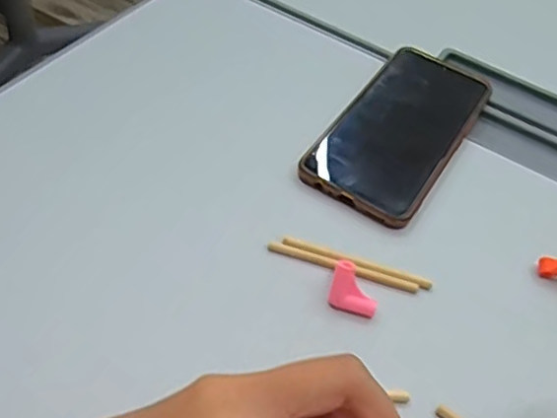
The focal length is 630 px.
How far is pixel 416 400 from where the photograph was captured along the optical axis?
0.303 meters

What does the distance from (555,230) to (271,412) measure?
25.4 centimetres

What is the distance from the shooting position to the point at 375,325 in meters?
0.326

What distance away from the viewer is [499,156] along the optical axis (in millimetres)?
426

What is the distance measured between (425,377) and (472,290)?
0.209 feet

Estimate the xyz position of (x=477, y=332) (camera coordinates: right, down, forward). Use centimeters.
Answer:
(10.7, 6.6, 33.5)

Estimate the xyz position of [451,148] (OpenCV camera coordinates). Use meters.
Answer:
(0.112, -0.039, 0.406)

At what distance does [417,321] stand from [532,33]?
44.8 centimetres

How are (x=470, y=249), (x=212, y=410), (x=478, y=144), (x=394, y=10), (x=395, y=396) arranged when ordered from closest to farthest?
(x=212, y=410), (x=395, y=396), (x=470, y=249), (x=478, y=144), (x=394, y=10)

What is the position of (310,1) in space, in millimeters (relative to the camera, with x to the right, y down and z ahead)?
(31, -201, 607)

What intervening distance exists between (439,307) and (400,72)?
191mm

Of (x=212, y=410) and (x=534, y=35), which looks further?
(x=534, y=35)

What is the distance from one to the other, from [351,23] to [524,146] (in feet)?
0.831

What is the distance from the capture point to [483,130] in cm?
43.6

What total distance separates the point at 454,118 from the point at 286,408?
273 millimetres

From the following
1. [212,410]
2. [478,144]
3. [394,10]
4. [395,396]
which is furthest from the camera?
[394,10]

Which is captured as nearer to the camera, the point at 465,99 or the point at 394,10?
the point at 465,99

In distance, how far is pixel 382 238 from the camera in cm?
36.5

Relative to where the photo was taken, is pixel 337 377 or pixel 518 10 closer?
pixel 337 377

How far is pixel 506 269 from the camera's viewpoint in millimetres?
362

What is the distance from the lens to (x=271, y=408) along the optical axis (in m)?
0.209

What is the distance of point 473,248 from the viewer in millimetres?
368

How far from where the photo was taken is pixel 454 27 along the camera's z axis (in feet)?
2.157
